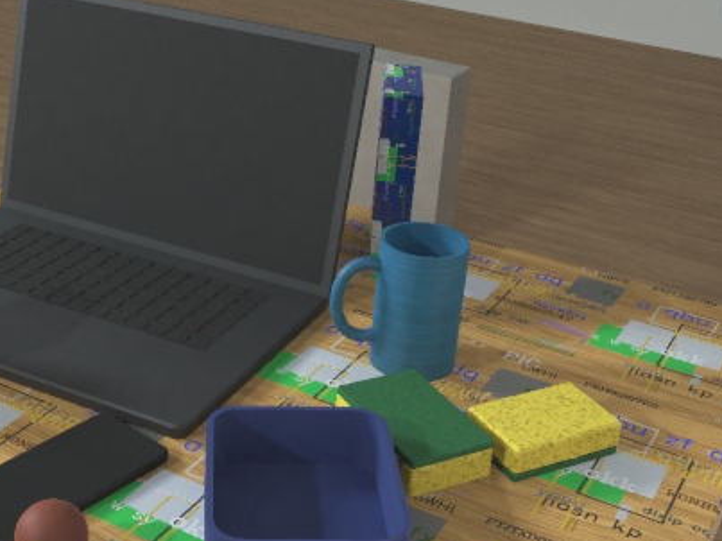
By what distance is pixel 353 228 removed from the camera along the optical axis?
46.17 inches

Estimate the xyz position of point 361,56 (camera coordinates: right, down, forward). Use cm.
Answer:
(0.0, -17.4, 96.2)

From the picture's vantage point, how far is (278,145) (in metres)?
1.002

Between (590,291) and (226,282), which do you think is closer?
(226,282)

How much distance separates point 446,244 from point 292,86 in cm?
19.0

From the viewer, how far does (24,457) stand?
0.774 metres

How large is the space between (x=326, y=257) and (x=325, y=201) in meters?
0.047

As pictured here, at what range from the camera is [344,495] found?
0.778 metres

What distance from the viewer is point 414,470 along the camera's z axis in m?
0.776

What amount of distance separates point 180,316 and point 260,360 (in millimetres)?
91

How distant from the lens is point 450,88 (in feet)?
9.292

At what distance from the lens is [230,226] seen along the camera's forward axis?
103.2cm

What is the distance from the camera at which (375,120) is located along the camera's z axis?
295.6cm

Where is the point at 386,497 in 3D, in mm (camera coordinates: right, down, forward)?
(16, 143, 755)

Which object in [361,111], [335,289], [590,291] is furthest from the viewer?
[590,291]

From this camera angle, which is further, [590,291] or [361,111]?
[590,291]

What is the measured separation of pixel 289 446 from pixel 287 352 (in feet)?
0.514
